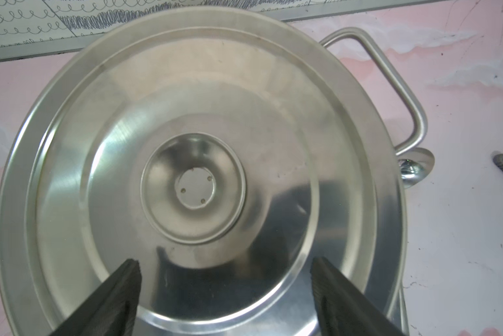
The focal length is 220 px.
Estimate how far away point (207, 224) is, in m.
0.126
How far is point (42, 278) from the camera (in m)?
0.136
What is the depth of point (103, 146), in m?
0.144
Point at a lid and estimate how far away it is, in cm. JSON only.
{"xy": [202, 156], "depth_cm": 13.4}
